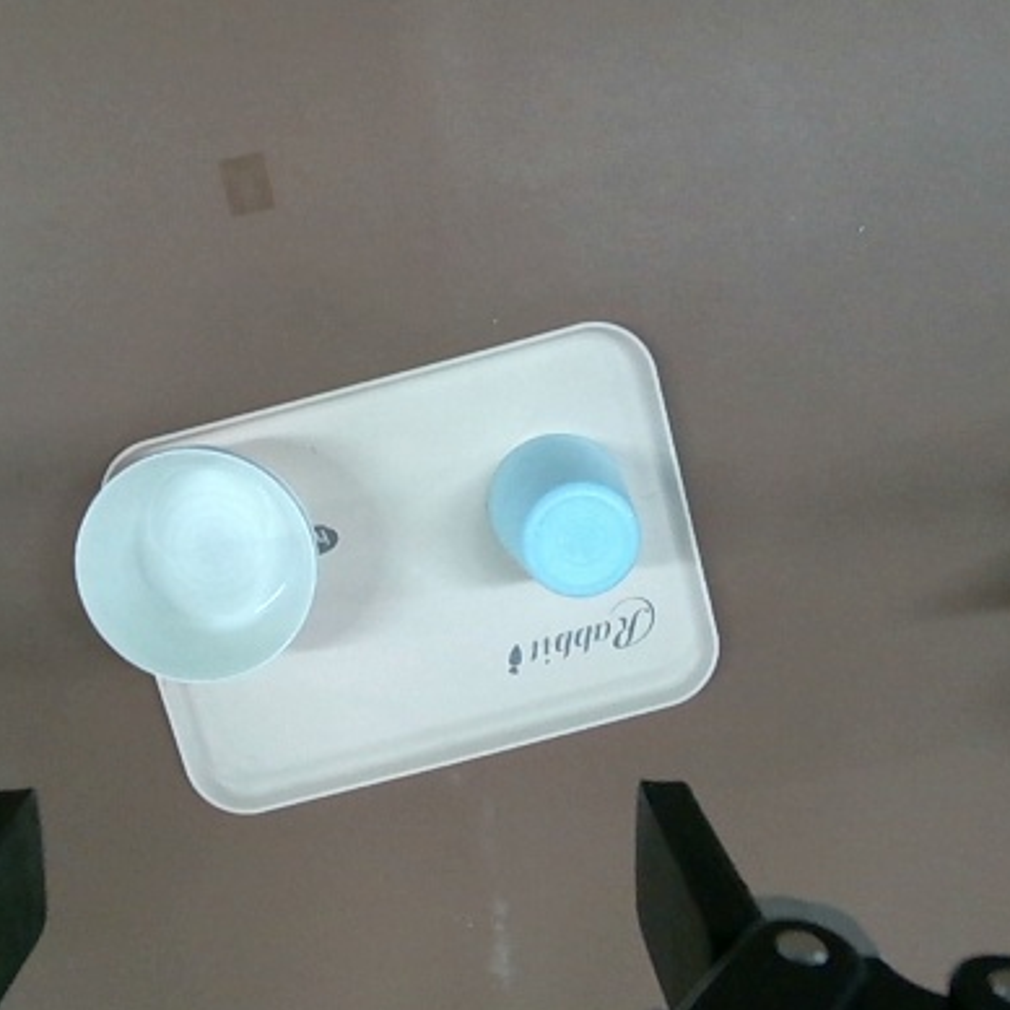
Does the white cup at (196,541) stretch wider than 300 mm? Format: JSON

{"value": false}

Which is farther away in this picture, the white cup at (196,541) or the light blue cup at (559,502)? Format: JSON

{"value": "white cup"}

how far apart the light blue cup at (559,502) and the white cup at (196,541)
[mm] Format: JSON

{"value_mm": 199}

